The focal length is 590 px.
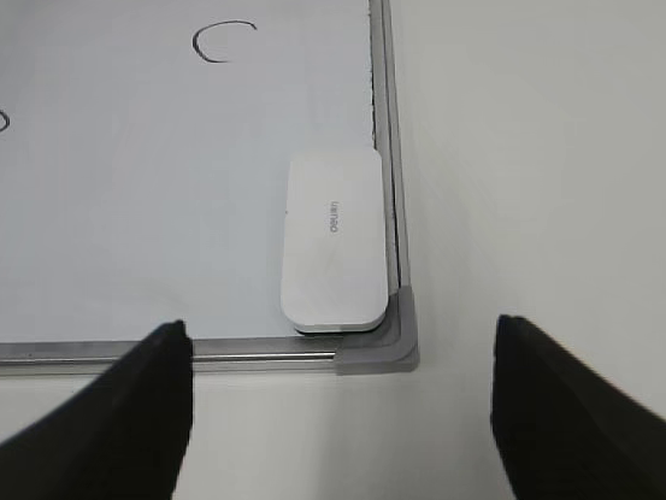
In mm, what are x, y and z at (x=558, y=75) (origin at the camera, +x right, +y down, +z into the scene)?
(178, -138, 463)

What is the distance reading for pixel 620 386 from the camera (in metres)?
0.327

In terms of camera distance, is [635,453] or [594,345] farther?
[594,345]

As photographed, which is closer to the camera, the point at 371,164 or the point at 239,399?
the point at 239,399

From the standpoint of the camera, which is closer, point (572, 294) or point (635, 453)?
point (635, 453)

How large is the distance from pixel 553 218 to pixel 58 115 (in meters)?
0.377

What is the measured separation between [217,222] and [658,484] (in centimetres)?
35.5

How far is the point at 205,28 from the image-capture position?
0.515 metres

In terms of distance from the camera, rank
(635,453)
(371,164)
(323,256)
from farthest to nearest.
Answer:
(371,164) > (323,256) > (635,453)

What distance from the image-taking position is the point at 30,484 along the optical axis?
70 mm

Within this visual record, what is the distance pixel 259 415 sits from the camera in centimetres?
33.2

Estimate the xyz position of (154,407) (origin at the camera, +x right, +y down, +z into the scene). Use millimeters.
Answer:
(-30, 26, 100)

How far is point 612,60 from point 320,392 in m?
0.352

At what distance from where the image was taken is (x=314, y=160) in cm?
40.1

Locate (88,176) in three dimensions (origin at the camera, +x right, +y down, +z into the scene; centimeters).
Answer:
(-17.5, -5.3, 42.9)

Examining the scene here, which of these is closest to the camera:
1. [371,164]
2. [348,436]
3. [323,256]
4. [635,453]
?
[635,453]

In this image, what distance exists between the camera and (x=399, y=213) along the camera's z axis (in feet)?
1.295

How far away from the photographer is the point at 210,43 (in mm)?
503

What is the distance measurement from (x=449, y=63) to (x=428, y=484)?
1.070 ft

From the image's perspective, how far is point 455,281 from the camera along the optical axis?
36.9 centimetres

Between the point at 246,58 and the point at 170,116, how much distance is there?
84mm

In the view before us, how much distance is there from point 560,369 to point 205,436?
27.0 cm

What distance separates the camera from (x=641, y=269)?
36.4 centimetres
